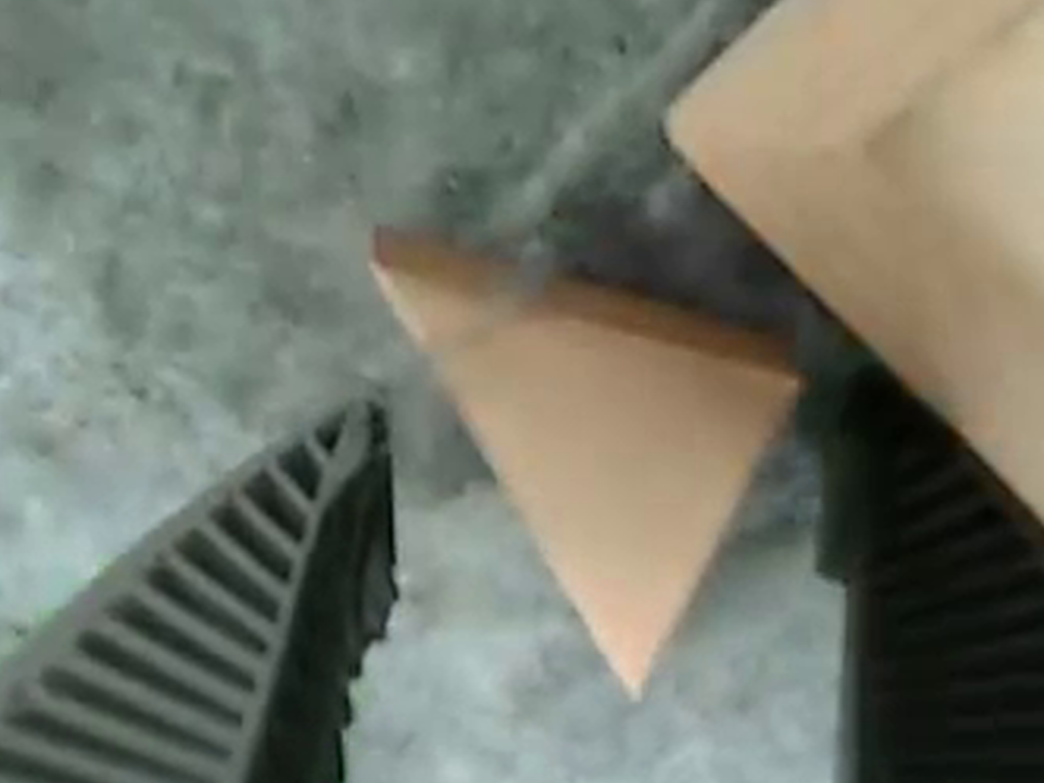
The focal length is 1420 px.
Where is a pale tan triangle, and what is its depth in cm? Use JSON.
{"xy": [592, 394], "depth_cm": 11.7}
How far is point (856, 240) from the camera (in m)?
0.111
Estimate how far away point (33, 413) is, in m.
0.120
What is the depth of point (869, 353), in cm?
11.9
